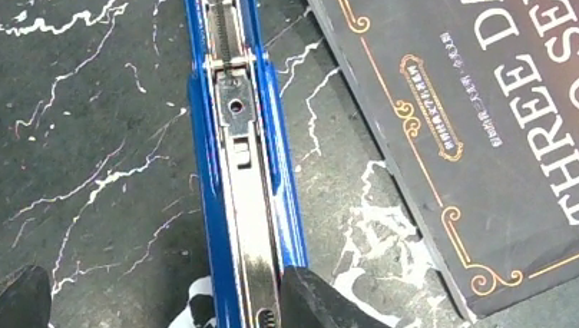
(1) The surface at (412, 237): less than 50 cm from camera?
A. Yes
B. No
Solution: A
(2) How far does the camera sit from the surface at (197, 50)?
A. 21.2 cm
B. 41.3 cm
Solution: A
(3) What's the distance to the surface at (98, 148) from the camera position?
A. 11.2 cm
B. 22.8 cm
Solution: B
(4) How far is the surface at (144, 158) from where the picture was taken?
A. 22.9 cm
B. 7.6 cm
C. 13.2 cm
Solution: A
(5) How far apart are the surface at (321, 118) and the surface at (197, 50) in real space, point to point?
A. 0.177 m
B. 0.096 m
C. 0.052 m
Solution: C
